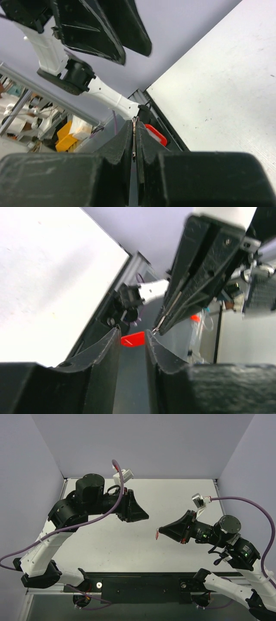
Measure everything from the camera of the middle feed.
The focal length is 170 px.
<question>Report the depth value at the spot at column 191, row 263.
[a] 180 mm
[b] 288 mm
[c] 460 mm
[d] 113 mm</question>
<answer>a</answer>
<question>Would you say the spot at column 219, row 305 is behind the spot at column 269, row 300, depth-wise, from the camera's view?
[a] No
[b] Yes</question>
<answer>b</answer>
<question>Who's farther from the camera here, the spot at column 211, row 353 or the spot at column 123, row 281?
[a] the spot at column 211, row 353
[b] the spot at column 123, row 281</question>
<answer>a</answer>
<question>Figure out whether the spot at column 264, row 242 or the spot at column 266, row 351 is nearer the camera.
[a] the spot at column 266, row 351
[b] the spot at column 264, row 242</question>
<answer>b</answer>
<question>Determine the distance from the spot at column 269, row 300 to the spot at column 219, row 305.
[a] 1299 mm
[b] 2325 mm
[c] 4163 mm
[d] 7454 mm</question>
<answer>b</answer>
